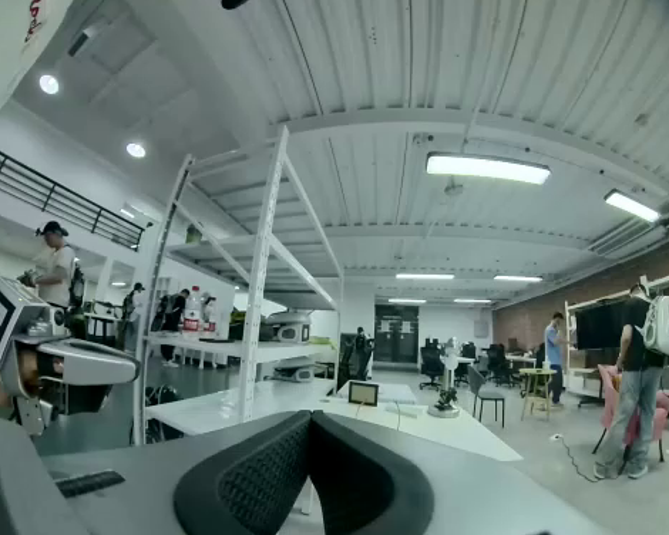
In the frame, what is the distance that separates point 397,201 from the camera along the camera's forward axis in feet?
9.34

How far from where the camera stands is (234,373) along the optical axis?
3.55 meters

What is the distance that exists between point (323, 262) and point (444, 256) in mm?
3200

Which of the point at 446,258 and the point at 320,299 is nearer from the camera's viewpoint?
the point at 320,299

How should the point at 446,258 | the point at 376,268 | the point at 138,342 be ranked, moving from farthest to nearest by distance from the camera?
1. the point at 376,268
2. the point at 446,258
3. the point at 138,342

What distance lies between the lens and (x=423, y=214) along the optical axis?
10.038 feet

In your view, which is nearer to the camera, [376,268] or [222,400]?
[222,400]

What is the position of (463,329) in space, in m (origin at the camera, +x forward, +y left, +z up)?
(5.038, -3.385, -1.511)

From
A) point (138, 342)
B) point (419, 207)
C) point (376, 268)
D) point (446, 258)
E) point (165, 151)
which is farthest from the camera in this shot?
point (376, 268)

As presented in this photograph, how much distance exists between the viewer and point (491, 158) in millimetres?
1542

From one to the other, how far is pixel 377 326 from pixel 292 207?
4703mm

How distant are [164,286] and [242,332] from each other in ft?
14.65

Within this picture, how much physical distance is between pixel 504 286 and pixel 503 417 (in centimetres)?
390.4

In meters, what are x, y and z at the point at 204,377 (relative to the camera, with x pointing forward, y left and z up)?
(2.908, 2.187, -1.809)

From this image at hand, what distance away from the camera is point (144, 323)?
0.69 m

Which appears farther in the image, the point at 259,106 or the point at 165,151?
the point at 165,151

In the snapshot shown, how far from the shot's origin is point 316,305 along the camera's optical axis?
2158mm

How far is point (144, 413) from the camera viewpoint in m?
0.58

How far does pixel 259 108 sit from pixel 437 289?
5.15 m

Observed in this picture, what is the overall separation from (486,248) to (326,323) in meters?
3.79

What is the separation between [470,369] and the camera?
2.52m

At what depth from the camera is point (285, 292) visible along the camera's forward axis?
5.507 feet

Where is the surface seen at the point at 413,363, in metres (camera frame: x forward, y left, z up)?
(4.900, -2.024, -2.348)
